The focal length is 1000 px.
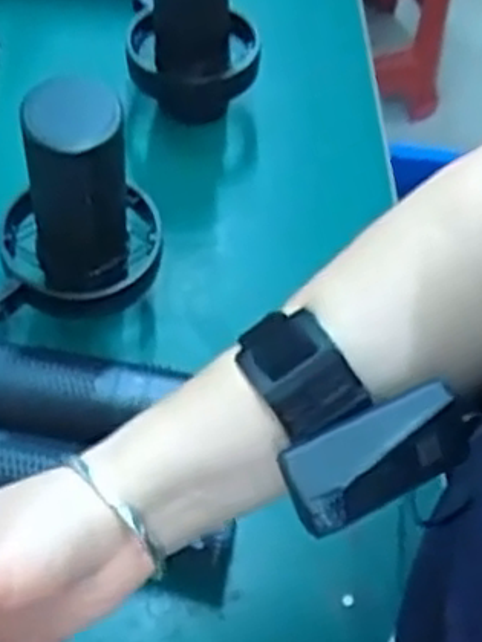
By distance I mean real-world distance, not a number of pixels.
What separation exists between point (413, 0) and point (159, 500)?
200.6 centimetres

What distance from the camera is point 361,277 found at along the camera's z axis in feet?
1.302

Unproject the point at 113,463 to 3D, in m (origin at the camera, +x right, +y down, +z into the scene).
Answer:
(-0.049, 0.055, 0.386)

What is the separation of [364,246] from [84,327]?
26.3cm

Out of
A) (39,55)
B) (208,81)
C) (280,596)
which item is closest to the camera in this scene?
(280,596)

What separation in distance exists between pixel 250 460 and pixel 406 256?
101mm

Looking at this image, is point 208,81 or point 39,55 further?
point 39,55

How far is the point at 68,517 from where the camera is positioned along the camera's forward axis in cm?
37.3

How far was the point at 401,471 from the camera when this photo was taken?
358 mm

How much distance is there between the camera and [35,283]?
616 millimetres

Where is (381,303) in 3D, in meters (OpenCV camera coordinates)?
(0.055, -0.007, 0.385)

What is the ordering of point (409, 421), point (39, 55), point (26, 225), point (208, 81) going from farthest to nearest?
point (39, 55) > point (208, 81) > point (26, 225) > point (409, 421)

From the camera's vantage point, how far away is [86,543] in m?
0.372

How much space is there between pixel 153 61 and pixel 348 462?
472 millimetres

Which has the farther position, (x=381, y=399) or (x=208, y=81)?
(x=208, y=81)

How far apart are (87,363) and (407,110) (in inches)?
60.23

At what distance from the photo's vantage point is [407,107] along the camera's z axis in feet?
6.447

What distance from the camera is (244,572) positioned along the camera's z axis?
55.1 centimetres

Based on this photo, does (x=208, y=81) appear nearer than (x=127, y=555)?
No

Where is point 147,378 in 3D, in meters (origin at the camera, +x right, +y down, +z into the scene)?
(-0.053, 0.032, 0.564)

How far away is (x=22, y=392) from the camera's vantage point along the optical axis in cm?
55.7

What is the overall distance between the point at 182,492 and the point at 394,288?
0.114 meters

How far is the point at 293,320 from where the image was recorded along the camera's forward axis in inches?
15.61
